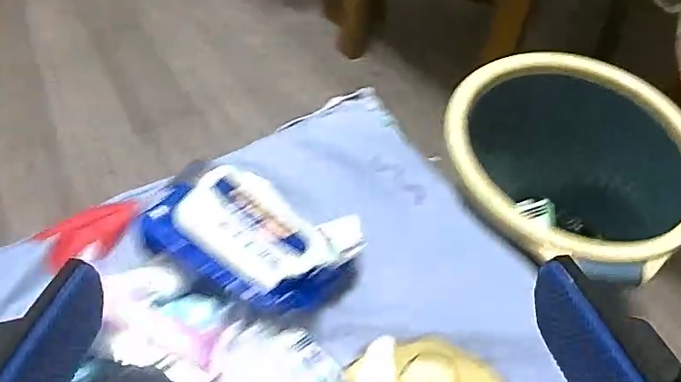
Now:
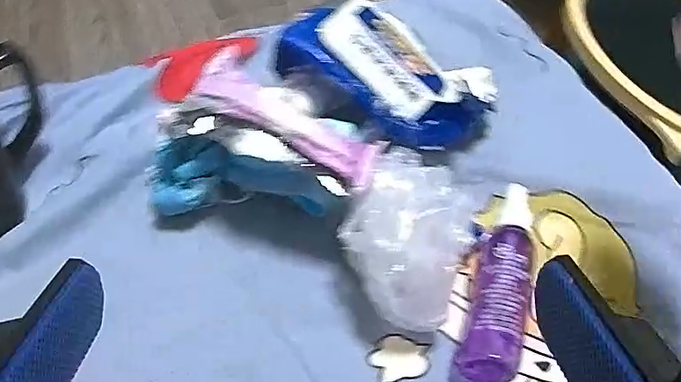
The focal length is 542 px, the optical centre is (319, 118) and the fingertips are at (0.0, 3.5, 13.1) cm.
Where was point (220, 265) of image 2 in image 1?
out of view
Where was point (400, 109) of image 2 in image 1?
[255, 285]
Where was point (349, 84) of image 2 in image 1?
[205, 268]
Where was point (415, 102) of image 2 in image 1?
[274, 271]
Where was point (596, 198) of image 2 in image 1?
[468, 338]
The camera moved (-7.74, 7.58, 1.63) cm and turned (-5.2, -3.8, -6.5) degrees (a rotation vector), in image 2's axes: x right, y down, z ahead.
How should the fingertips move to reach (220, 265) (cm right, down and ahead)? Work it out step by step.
Match in image 1: out of view, so can't triangulate
Depth by eye ≈ 29.3 cm
Right of the camera ≈ -5.6 cm
Down from the camera ≈ 8.3 cm
From the fingertips = (right, down, depth) - fingertips = (-5.6, 8.3, 29.3) - (0.0, 3.5, 13.1) = (-5.6, 4.8, 16.2) cm
Between the fingers? no
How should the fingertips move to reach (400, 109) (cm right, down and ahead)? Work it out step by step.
Match in image 1: (255, 285)
Lens distortion: small
Corrected for the turn = (255, 285) rotated by (5.2, 3.8, 6.5) degrees = (277, 226)
Parallax in x = 277 - 400 = -123 px
Pixels from centre = 277 - 319 = -42 px
Depth = (focal length · move right - pixels from centre · move ahead) / parallax = (542 · (-7.74) - (-42) · 1.63) / (-123) = (-4195.08 - (-68.46)) / (-123) = -4126.62 / (-123) = 33.5 cm
Right of the camera = (x - centre x) · depth / focal length = (400 - 319) · 33.5 / 542 = 5.0 cm
Down from the camera = (y - centre y) · depth / focal length = (109 - 118) · 33.5 / 542 = -0.6 cm
From the fingertips = (right, down, depth) - fingertips = (5.0, -0.6, 33.5) - (0.0, 3.5, 13.1) = (5.0, -4.1, 20.4) cm
Between the fingers? no
